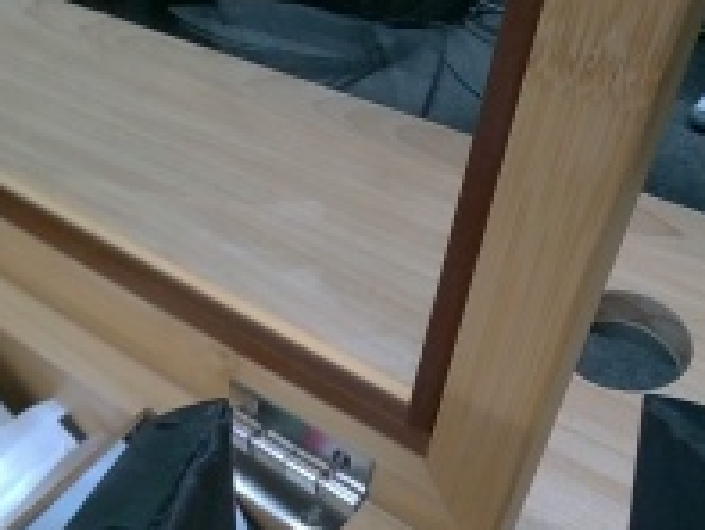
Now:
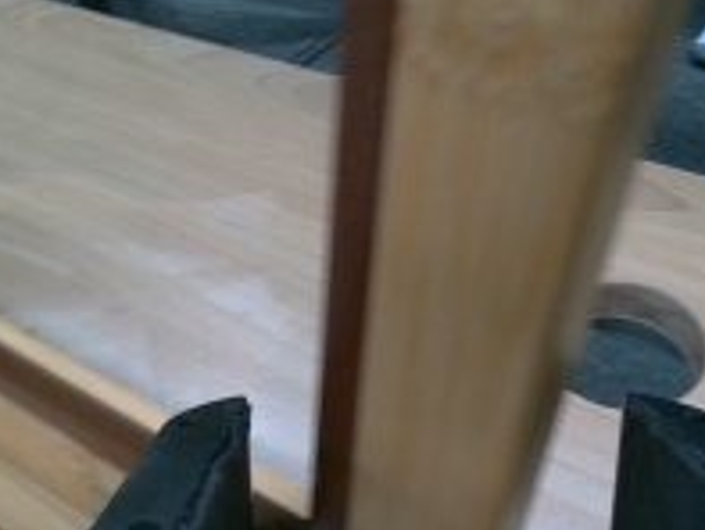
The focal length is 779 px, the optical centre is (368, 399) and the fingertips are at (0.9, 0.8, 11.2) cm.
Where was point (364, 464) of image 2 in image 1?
[451, 378]
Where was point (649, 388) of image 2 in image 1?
[651, 381]
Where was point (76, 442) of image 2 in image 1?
[223, 343]
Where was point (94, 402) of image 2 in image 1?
[239, 316]
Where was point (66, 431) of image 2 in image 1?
[215, 336]
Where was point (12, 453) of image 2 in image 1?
[161, 356]
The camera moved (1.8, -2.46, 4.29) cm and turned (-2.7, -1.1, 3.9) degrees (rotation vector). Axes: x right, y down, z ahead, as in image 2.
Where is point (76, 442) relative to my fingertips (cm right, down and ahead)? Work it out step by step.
In image 1: (223, 343)
Lens distortion: small
Without the rotation = (223, 343) rotated by (2.7, 1.1, -3.9) degrees = (233, 316)
Shift in x = 233 - 76 = 157 px
Pixels from centre = 233 - 368 = -135 px
Depth = (focal length * move right - pixels from centre * move ahead) / shift = (779 * 1.8 - (-135) * 4.29) / 157 = (1402.2 - (-579.15)) / 157 = 1981.35 / 157 = 12.6 cm
Right of the camera = (x - centre x) * depth / focal length = (76 - 368) * 12.6 / 779 = -4.7 cm
Down from the camera = (y - centre y) * depth / focal length = (442 - 399) * 12.6 / 779 = 0.7 cm
From the fingertips = (right, down, depth) - fingertips = (-4.7, 0.7, 12.6) - (0.9, 0.8, 11.2) = (-5.6, -0.1, 1.4) cm
Between the fingers? no
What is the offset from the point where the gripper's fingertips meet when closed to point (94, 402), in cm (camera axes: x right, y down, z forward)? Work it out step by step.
In image 1: (239, 316)
Lens distortion: small
Without the rotation = (239, 316) rotated by (2.7, 1.1, -3.9) degrees = (247, 288)
Shift in x = 247 - 94 = 153 px
Pixels from centre = 247 - 368 = -121 px
Depth = (focal length * move right - pixels from centre * move ahead) / shift = (779 * 1.8 - (-121) * 4.29) / 153 = (1402.2 - (-519.09)) / 153 = 1921.29 / 153 = 12.6 cm
Right of the camera = (x - centre x) * depth / focal length = (94 - 368) * 12.6 / 779 = -4.4 cm
Down from the camera = (y - centre y) * depth / focal length = (402 - 399) * 12.6 / 779 = 0.0 cm
From the fingertips = (right, down, depth) - fingertips = (-4.4, 0.0, 12.6) - (0.9, 0.8, 11.2) = (-5.3, -0.8, 1.4) cm
Between the fingers? no
